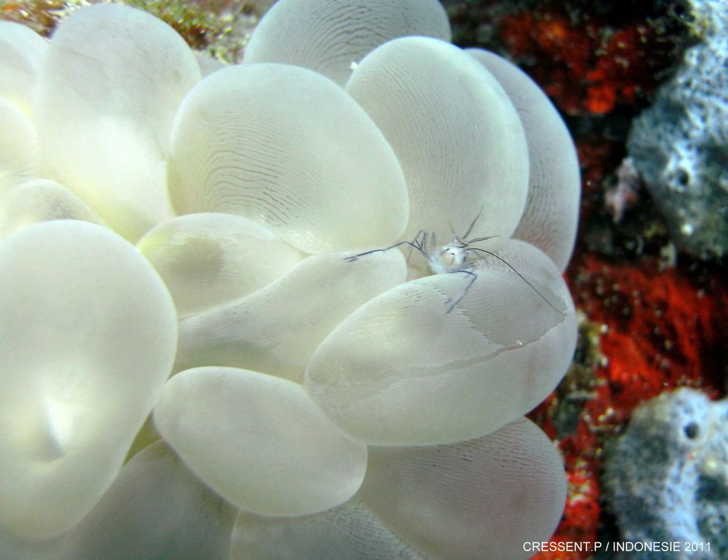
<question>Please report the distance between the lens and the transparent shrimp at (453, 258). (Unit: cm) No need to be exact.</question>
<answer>7 centimeters</answer>
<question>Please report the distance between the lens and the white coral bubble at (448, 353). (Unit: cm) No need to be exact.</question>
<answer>6 centimeters</answer>
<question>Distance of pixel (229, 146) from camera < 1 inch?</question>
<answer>no</answer>
